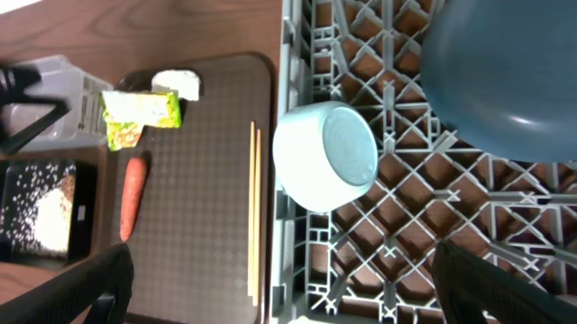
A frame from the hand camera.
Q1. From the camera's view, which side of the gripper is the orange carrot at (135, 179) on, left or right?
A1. left

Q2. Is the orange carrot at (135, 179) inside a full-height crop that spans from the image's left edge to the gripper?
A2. yes

